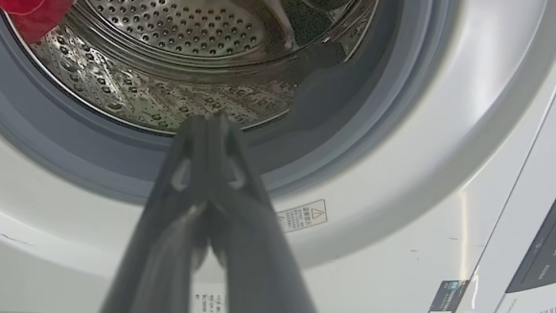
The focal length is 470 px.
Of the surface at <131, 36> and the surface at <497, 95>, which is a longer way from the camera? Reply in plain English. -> The surface at <131, 36> lies farther out.
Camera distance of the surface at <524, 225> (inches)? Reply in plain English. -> Somewhere near 17 inches.
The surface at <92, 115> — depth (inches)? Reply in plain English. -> Roughly 16 inches from the viewpoint.
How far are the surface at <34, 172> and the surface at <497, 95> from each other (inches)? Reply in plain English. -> Just about 14 inches.
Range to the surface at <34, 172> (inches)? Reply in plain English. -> I'd say 15 inches.
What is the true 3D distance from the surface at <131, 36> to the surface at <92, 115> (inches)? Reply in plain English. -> Roughly 12 inches.
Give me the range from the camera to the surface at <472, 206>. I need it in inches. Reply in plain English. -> Estimated at 16 inches.
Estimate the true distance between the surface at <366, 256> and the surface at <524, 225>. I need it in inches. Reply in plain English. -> The distance is about 5 inches.
